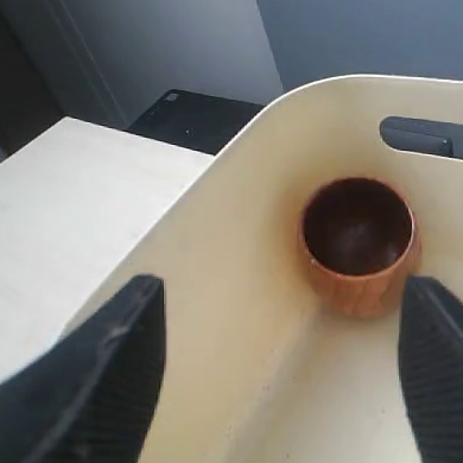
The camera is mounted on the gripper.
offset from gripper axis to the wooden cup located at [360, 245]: 0.051 m right, 0.115 m down
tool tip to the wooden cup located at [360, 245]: 0.270 m
